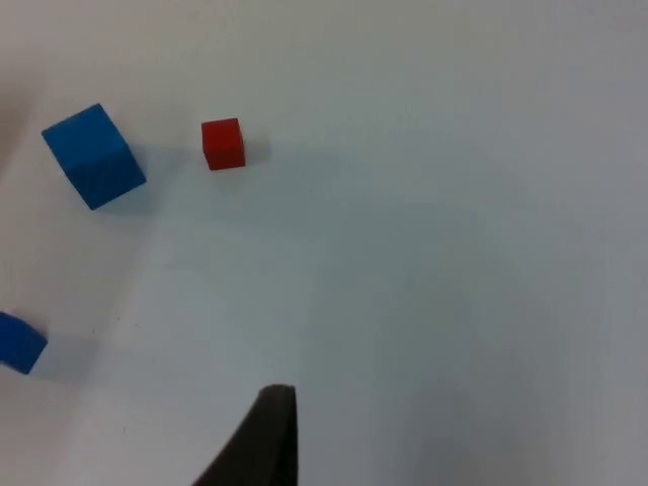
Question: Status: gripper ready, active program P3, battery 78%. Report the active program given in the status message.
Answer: The active program is P3.

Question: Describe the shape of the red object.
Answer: It is shaped like a cube.

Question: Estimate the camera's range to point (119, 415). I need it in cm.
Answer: 41.4 cm

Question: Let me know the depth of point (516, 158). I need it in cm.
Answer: 50.3 cm

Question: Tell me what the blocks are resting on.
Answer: The blocks are resting on a pale, smooth, flat surface.

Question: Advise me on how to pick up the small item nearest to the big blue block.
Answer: Close the gripper evenly on two opposite side faces of the red cube, then lift it straight up.

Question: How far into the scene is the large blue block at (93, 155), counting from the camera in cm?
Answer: 45.6 cm

